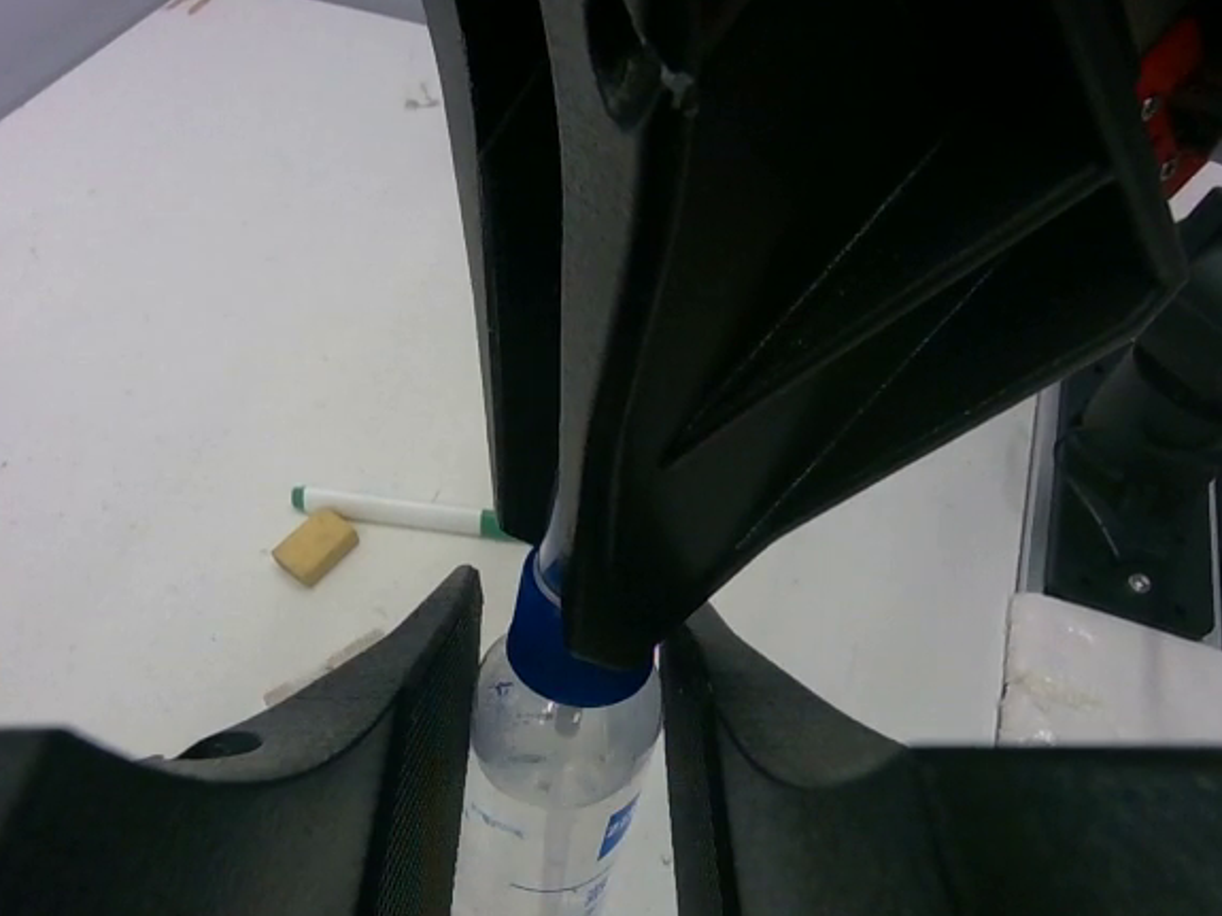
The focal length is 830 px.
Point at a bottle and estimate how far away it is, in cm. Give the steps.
Pixel: (562, 727)
Opposite edges: (471, 769), (638, 787)
Span in pixels = √((638 - 471)² + (787 - 769)²) = 168 px
True span ≈ 2.6 cm
Depth = focal length × true span / span in pixels = 830 × 2.6 / 168 = 12.8 cm
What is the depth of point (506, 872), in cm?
13.7
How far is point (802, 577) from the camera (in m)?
0.385
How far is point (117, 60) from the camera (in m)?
0.619
